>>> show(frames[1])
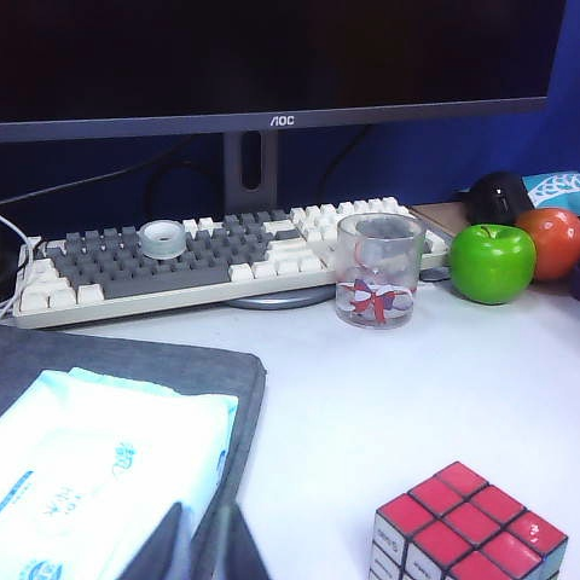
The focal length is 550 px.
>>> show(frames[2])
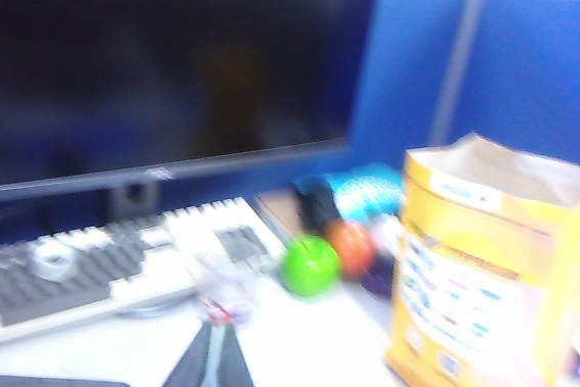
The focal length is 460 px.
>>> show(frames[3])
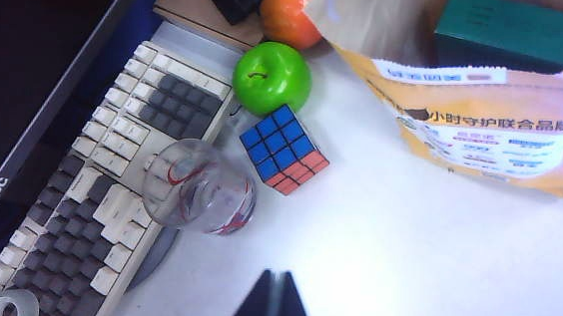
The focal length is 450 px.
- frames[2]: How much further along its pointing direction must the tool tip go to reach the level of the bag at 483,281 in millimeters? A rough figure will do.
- 229 millimeters
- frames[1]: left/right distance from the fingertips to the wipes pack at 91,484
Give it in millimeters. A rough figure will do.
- Left: 66 millimeters
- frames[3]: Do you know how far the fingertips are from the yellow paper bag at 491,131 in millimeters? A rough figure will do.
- 183 millimeters
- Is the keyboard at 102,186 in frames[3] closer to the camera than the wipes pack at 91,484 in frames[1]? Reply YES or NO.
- NO
